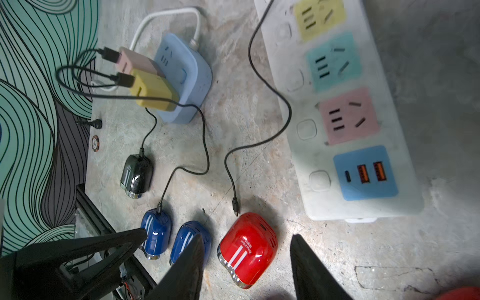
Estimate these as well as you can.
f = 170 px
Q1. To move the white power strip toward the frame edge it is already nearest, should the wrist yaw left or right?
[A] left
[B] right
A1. [A] left

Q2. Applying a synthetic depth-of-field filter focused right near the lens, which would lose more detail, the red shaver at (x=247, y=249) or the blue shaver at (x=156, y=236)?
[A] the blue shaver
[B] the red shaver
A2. [A] the blue shaver

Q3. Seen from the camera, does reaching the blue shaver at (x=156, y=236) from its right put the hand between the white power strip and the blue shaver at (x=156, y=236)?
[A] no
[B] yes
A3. [B] yes

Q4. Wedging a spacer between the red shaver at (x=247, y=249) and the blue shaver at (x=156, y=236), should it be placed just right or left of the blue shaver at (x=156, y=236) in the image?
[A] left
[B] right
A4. [B] right

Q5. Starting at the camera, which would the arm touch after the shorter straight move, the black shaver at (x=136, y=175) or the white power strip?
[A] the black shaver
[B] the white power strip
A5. [B] the white power strip

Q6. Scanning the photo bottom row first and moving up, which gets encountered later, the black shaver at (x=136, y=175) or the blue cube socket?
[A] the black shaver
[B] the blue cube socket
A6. [B] the blue cube socket

